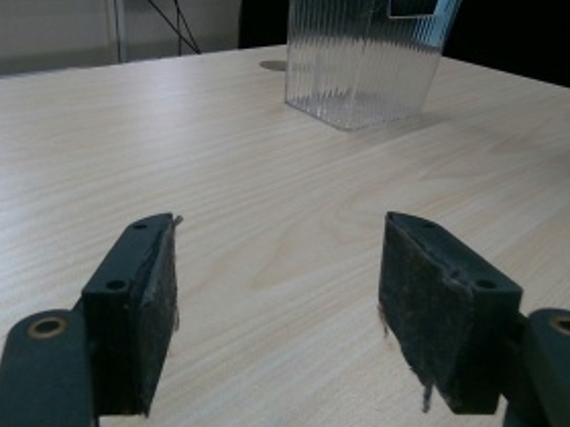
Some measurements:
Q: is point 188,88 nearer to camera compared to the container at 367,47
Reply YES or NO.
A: NO
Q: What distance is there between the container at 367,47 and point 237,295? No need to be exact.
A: 0.22 metres
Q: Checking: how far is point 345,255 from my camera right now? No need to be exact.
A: 0.22 metres
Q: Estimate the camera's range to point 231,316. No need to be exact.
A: 0.18 metres
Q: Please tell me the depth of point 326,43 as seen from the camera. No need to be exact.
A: 0.34 metres
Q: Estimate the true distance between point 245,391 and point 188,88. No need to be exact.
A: 0.33 metres
